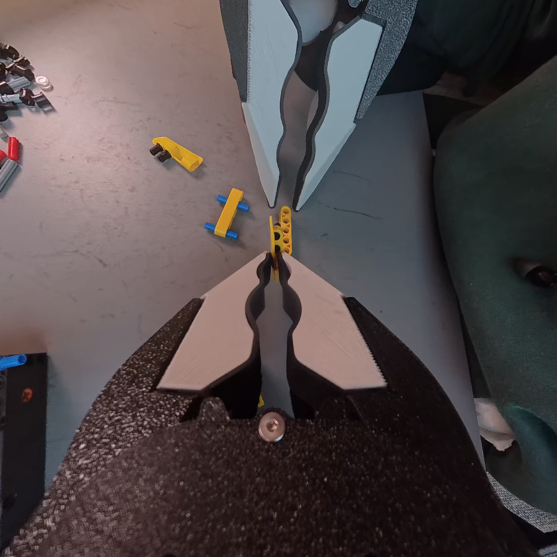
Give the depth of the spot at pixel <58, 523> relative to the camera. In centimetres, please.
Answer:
It's 4.1 cm away.
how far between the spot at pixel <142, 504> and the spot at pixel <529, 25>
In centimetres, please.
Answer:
I get 41.4 cm.
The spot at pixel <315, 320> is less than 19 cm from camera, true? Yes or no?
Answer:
yes
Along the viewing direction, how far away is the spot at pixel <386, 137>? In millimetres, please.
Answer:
Approximately 226 mm.
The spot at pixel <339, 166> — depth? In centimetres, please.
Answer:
Somewhere near 20.7 cm.
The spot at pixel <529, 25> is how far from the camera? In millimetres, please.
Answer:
I'd say 216 mm.
